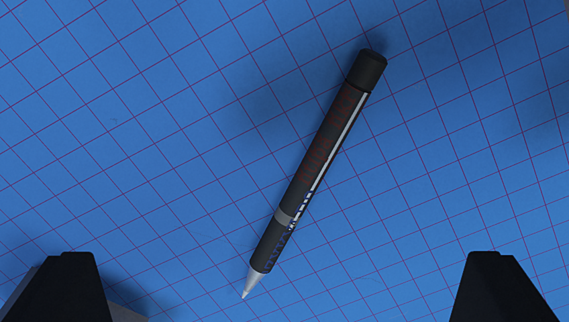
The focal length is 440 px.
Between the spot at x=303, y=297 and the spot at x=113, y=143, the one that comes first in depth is the spot at x=113, y=143.
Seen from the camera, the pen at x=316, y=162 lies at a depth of 5.7 inches.
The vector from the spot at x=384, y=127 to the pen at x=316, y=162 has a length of 1.0 inches.
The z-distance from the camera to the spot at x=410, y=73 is 5.5 inches.
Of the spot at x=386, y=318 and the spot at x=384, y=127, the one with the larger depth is the spot at x=386, y=318.
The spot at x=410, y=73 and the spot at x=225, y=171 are 2.8 inches apart.
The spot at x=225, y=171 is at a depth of 6.2 inches.
